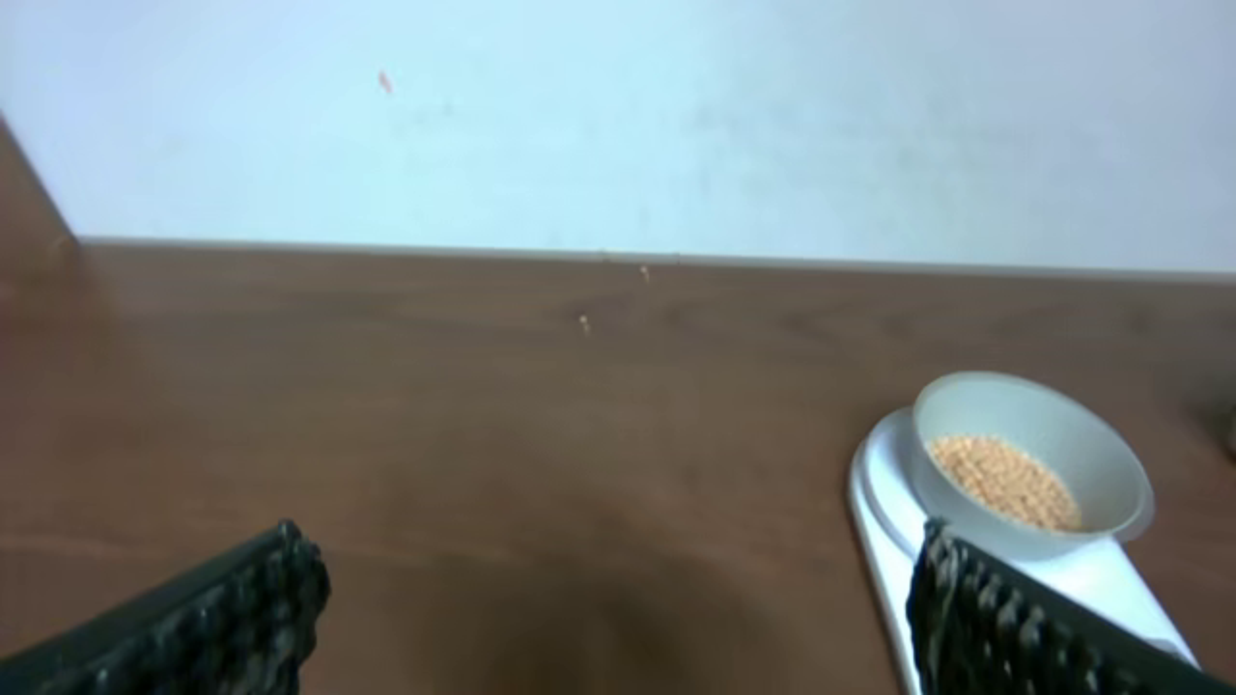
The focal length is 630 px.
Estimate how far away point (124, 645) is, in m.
0.061
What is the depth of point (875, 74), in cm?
53.1
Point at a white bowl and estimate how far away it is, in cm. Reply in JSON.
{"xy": [993, 404], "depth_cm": 39.5}
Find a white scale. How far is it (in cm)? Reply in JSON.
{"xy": [1092, 576], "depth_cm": 35.0}
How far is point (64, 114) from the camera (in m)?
0.559
